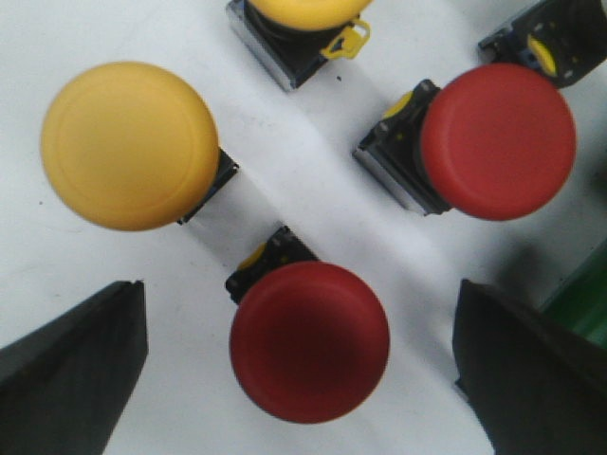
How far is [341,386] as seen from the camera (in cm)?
11.1

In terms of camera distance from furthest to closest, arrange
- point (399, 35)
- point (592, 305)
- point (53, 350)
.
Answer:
point (399, 35) → point (592, 305) → point (53, 350)

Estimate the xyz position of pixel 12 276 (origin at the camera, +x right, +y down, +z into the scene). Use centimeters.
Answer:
(-10.7, 2.6, 17.3)

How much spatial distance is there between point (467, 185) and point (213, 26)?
11.6cm

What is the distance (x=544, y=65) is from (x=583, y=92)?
0.174ft

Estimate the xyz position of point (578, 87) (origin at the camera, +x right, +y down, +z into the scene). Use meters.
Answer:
(0.113, -0.049, 0.194)

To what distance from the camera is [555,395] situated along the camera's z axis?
0.238ft

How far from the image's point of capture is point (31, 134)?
0.171m

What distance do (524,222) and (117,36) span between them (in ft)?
0.576

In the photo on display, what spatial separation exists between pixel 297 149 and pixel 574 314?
0.107 metres

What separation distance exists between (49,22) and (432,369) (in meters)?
0.199

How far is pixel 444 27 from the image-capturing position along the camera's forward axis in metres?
0.187

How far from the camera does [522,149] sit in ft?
0.371

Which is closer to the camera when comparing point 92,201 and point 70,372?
point 70,372

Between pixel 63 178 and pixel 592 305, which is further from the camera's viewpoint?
pixel 592 305

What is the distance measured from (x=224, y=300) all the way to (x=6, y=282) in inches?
3.13

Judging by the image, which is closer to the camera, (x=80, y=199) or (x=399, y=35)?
(x=80, y=199)

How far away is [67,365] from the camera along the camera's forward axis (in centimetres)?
7.3

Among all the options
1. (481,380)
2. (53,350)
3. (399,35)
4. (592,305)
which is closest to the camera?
(53,350)

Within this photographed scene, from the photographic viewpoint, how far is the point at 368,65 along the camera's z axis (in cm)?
18.4

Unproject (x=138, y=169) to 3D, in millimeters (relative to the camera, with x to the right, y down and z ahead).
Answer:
(-36, -8, 102)

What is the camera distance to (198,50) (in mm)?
177

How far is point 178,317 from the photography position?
0.590 ft
